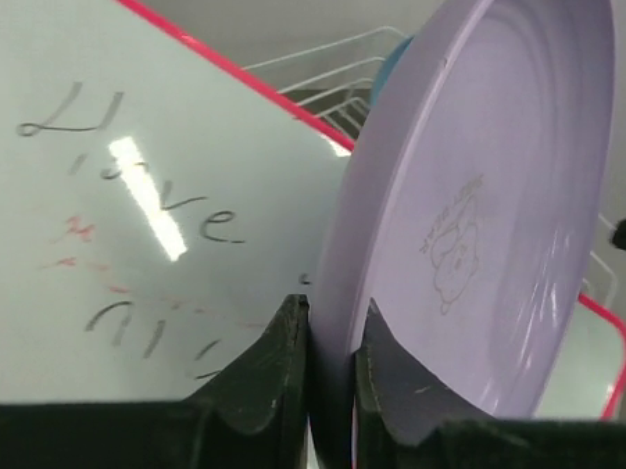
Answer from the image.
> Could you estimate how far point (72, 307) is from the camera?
26 cm from the camera.
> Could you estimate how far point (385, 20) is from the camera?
65 cm from the camera.
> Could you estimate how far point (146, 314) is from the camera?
27 cm from the camera.
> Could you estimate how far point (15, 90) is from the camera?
26 cm from the camera.
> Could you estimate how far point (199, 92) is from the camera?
28 cm from the camera.
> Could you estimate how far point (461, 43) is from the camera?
11 cm from the camera.
